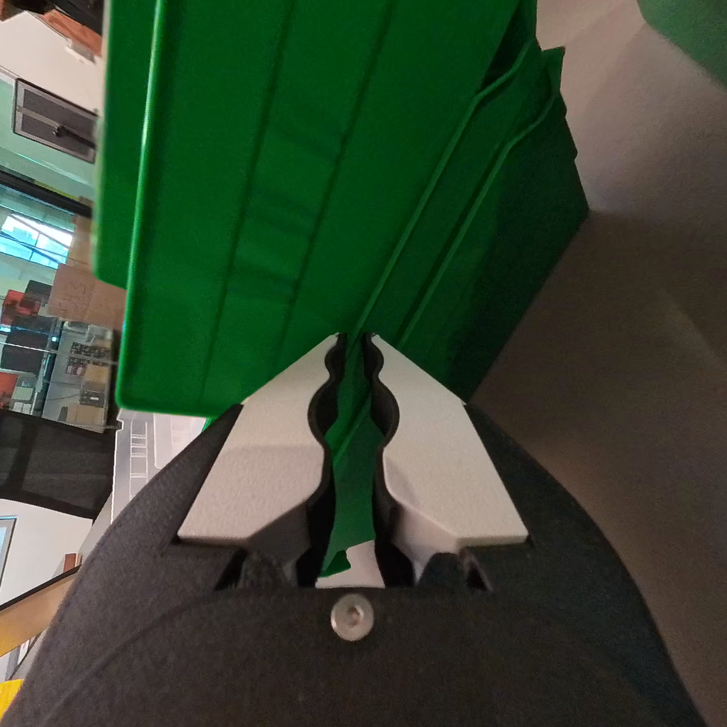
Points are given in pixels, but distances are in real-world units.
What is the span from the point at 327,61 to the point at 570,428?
198mm

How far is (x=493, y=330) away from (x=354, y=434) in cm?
11.3

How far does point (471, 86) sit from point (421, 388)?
0.104m

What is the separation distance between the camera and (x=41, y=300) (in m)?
4.473

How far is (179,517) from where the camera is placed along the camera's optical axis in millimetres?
65

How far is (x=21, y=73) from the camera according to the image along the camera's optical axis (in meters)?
2.698

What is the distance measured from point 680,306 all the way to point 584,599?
0.181m

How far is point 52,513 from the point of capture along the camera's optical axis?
12.863ft

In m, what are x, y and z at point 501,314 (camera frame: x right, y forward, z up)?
(0.082, 0.209, 0.028)

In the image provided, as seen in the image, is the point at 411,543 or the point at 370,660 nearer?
the point at 370,660

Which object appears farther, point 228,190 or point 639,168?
point 639,168

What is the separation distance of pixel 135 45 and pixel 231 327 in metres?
0.118

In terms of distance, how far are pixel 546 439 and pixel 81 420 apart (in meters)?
5.501

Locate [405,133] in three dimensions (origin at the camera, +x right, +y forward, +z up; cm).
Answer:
(1.4, 11.8, 7.5)

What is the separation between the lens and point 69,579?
62.0 cm

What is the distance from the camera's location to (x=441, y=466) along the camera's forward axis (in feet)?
0.252

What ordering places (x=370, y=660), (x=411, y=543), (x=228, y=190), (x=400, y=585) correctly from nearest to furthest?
(x=370, y=660), (x=411, y=543), (x=228, y=190), (x=400, y=585)

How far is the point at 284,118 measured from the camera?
9.9 cm

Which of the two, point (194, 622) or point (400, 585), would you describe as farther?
point (400, 585)

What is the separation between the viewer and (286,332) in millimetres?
130

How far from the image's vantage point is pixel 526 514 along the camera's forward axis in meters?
0.067

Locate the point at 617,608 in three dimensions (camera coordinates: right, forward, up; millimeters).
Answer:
(39, 53, -38)

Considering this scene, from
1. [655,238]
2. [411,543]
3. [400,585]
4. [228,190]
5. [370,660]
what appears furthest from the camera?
[400,585]
